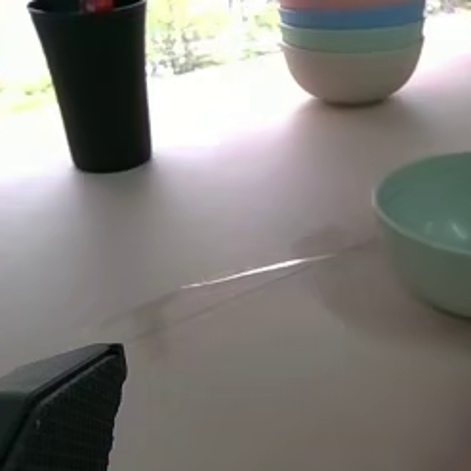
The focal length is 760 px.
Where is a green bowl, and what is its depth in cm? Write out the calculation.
Position in the image: (307, 39)
Edge pixels: (283, 38), (420, 36)
Size in the image = √((420 - 283)² + (38 - 36)²) = 137 px
Real size ≈ 11.4 cm
Depth = focal length · real size / size in the image = 760 · 11.4 / 137 = 63.2 cm
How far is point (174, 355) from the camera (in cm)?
36.4
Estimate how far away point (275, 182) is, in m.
0.533
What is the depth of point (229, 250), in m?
0.449
